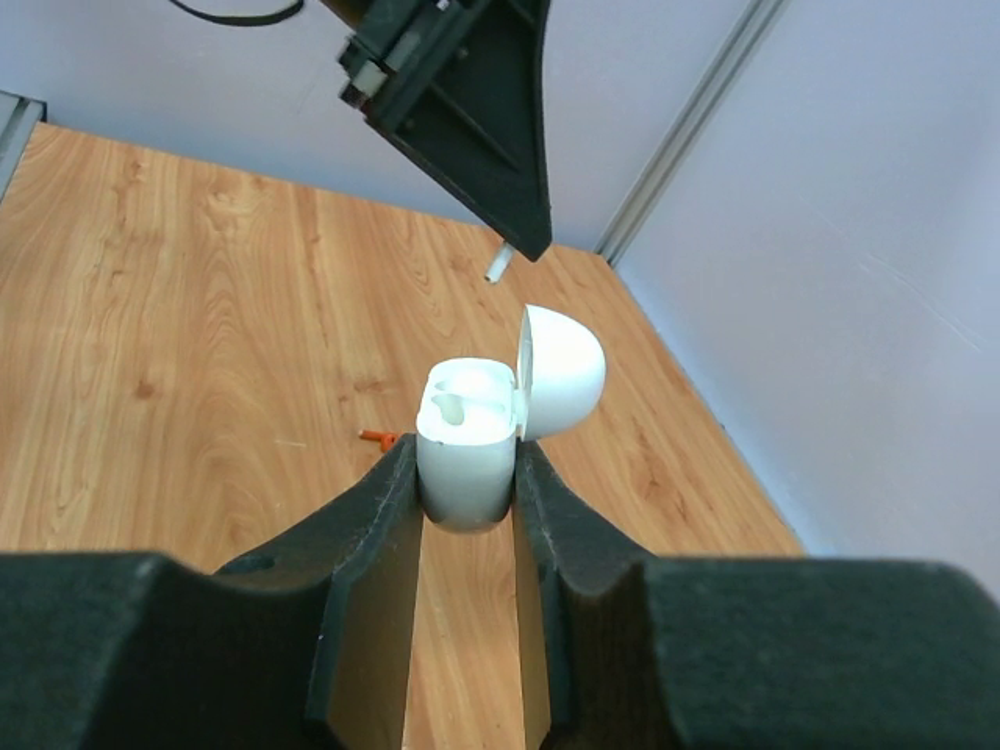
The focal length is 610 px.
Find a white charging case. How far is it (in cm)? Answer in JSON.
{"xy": [474, 414], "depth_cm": 12.6}
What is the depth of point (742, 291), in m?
0.74
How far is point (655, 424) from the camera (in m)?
0.66
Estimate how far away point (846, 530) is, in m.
0.61
